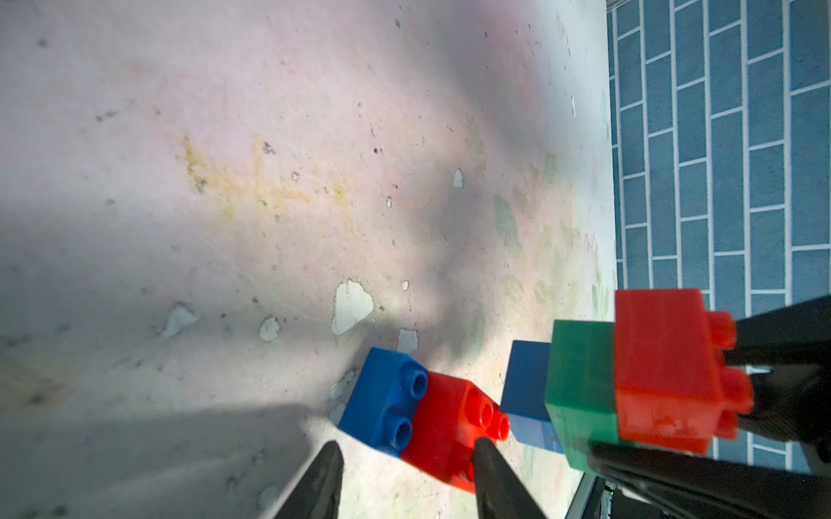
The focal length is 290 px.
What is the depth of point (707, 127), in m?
0.504
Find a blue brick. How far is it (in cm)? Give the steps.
Position in the image: (391, 386)
Edges: (354, 387), (414, 412)
Size in the image = √((414 − 354)² + (412 − 387)²) = 65 px
Actual size ≈ 2.3 cm
Distance from the camera = focal length × actual size ÷ size in the image = 290 × 2.3 ÷ 65 = 10.3 cm
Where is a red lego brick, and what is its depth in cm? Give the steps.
Position in the image: (679, 395)
Edges: (681, 289), (685, 450)
Size in the image = √((685 − 681)² + (450 − 289)²) = 161 px
Actual size ≈ 4.7 cm
Distance from the camera = focal length × actual size ÷ size in the image = 290 × 4.7 ÷ 161 = 8.5 cm
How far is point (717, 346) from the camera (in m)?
0.083
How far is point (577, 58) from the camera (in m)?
0.356
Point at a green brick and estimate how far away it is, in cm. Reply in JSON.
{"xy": [581, 359], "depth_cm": 10.1}
